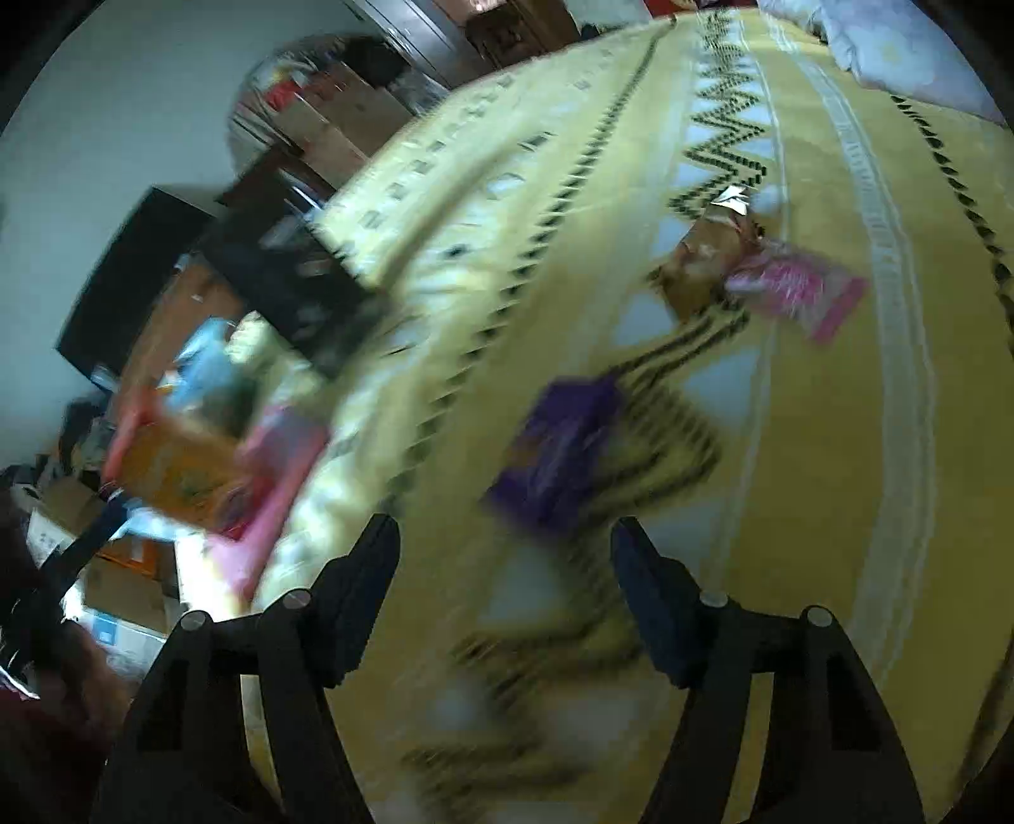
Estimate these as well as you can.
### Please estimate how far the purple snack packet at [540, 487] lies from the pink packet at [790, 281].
16.3 cm

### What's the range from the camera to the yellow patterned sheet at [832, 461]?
10.6 cm

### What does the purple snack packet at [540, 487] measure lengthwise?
7.8 cm

